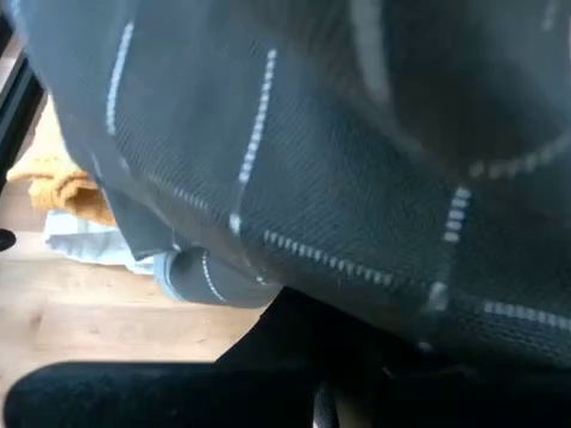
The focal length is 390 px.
Input: Which object lies further away from the lens, point (339, 228) or point (19, 79)?
1) point (339, 228)
2) point (19, 79)
Output: 2) point (19, 79)
Input: Of point (104, 301) and point (284, 168), is the latter farther from the camera?
1) Yes
2) No
Output: 2) No
Input: From the camera's point of view, how much farther is point (339, 196) than point (531, 377)?
1) 2.8 cm
2) 1.3 cm
3) 5.8 cm
Output: 1) 2.8 cm
Input: How far is point (104, 301) from point (339, 196)?
1) 113.3 cm
2) 68.6 cm
3) 25.2 cm
4) 41.5 cm
Output: 3) 25.2 cm
